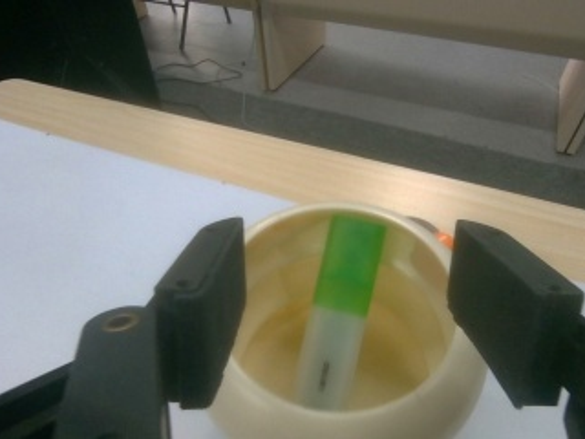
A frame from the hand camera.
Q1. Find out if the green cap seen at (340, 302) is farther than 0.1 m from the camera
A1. yes

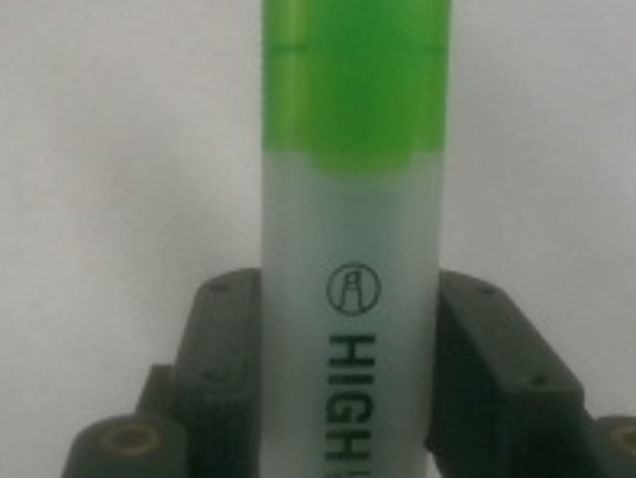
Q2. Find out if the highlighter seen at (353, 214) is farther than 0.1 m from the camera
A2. no

